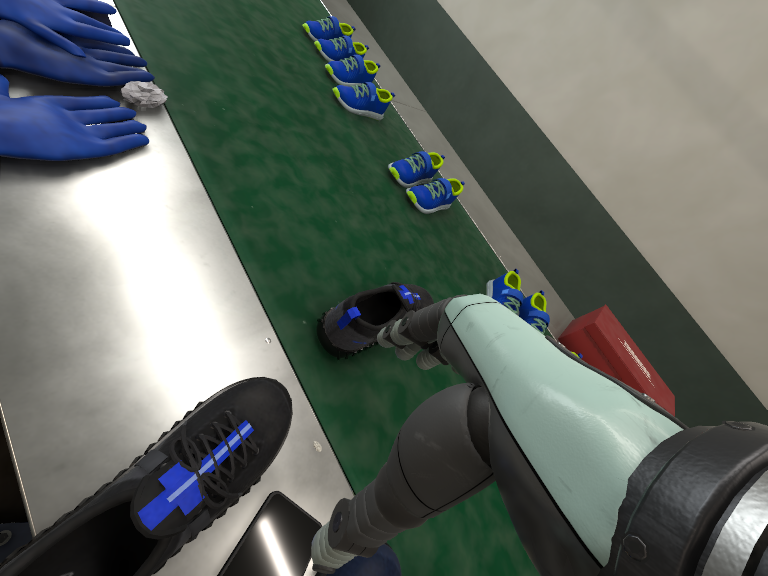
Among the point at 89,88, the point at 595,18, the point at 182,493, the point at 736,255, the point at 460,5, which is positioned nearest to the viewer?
the point at 182,493

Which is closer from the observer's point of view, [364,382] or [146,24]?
[364,382]

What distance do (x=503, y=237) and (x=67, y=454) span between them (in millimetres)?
1107

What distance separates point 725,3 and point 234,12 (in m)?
2.07

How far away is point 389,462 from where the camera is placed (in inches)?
4.27

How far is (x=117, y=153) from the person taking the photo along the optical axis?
1.369 ft

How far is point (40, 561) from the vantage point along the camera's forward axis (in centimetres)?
21.6

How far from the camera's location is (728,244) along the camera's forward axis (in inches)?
60.81

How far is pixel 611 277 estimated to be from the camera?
6.184 ft

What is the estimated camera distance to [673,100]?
1563 mm

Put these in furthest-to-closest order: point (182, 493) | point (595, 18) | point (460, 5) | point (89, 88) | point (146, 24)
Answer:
point (460, 5) > point (595, 18) > point (146, 24) > point (89, 88) > point (182, 493)

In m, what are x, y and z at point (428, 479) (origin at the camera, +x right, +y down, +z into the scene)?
(0.013, 0.057, 0.094)

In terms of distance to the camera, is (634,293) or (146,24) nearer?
(146,24)

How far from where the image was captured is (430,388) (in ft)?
1.79

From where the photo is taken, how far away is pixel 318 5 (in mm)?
1186

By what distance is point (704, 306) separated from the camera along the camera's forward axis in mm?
1648

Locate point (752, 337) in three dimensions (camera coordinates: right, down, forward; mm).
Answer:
(1831, 246, 1558)

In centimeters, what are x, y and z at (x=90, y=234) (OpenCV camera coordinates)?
(-33.6, -6.1, 35.9)

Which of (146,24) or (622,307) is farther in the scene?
(622,307)

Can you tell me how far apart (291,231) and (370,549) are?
0.49 m

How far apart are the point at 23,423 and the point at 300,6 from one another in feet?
4.44

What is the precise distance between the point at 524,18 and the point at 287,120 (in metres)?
2.04

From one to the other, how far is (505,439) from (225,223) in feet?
1.63
